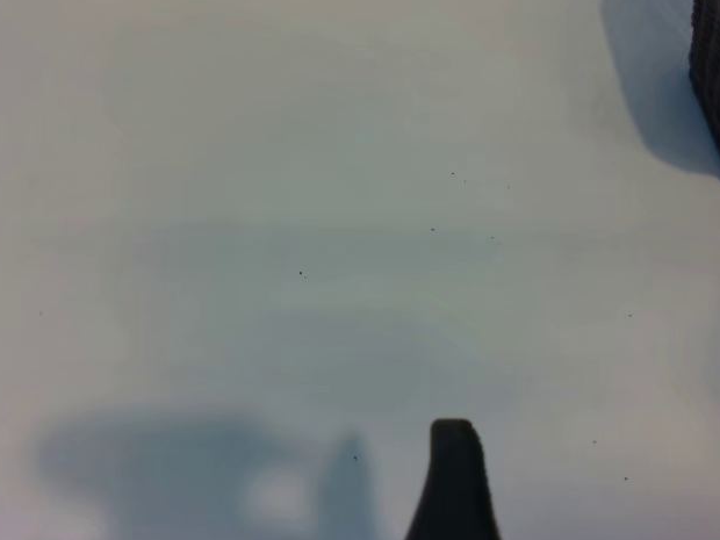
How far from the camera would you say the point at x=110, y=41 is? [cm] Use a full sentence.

The camera sees the point at x=110, y=41 at a depth of 41.1 cm.

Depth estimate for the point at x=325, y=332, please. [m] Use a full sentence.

The point at x=325, y=332 has a depth from the camera of 0.306 m.

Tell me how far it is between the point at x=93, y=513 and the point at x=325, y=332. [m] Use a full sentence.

Taking depth into account, the point at x=93, y=513 and the point at x=325, y=332 are 0.128 m apart.

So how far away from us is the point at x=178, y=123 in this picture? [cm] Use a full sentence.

Looking through the camera, the point at x=178, y=123 is about 37.5 cm away.

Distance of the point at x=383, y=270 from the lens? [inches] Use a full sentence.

Along the camera's viewing axis, the point at x=383, y=270 is 12.8 in out.

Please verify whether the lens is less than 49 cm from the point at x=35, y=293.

yep

